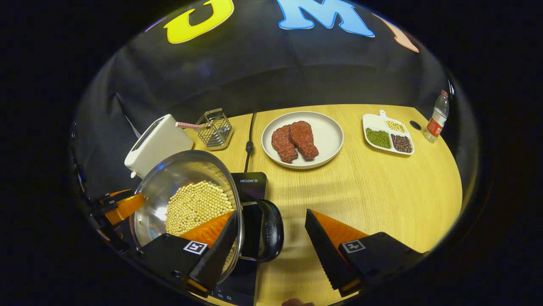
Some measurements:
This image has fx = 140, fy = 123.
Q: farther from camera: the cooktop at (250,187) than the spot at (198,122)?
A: no
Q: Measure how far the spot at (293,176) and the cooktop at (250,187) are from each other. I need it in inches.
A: 4.1 in
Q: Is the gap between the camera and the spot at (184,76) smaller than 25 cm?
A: no
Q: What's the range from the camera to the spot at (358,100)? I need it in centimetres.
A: 41.8 cm
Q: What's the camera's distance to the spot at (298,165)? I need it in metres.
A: 0.275 m
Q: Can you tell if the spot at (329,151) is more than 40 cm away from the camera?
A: no
